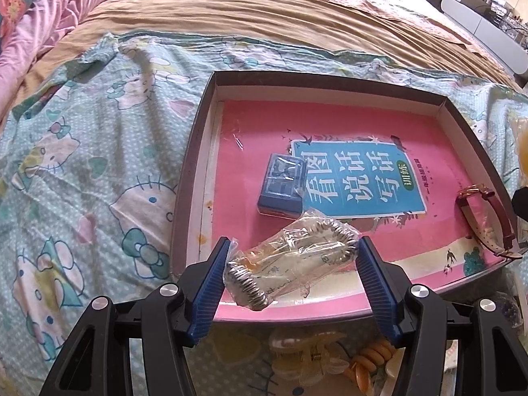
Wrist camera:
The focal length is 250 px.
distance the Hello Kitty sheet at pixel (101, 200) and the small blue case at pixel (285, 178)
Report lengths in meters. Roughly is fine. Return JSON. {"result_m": 0.16}
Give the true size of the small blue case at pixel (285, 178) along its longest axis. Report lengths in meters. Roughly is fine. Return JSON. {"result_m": 0.05}
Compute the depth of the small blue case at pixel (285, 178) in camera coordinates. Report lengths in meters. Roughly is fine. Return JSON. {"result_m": 0.18}
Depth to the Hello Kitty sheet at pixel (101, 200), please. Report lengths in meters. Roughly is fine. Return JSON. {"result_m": 0.17}
